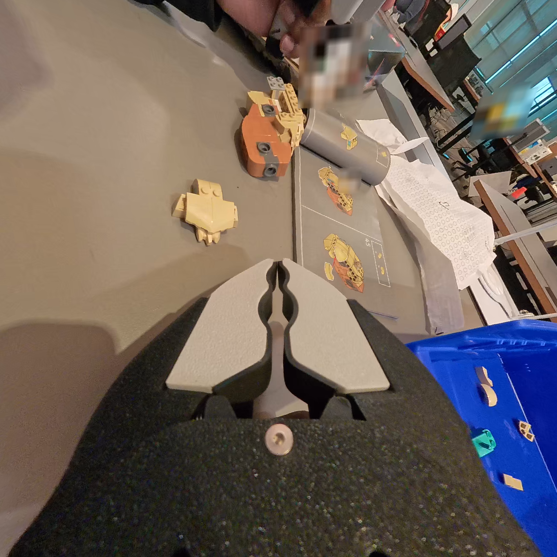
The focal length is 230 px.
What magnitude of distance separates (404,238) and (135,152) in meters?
0.318

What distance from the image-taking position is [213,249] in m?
0.164

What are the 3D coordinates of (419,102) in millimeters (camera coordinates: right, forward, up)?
(1351, 2232, 1684)

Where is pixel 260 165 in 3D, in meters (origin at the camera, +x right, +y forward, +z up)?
(-0.016, 0.200, 0.097)

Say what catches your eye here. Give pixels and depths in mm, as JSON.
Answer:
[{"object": "tan brick assembly", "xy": [208, 214], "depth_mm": 154}, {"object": "grey instruction booklet", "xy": [337, 211], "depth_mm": 257}, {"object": "grey table", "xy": [90, 150], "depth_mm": 146}, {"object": "blue bin", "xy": [512, 392], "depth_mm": 301}]

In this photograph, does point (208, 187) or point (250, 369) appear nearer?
point (250, 369)

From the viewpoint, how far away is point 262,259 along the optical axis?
0.600 ft

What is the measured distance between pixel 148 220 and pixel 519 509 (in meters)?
0.406

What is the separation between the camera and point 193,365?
0.069 meters

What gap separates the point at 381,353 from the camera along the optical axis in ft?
0.242

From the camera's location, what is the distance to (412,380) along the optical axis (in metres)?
0.066

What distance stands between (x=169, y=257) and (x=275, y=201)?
11.2cm

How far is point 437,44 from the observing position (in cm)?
282.6

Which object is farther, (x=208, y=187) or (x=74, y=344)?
(x=208, y=187)

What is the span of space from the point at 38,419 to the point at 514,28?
7517 millimetres

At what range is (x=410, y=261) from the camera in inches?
11.98

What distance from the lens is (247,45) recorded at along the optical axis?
30.1cm
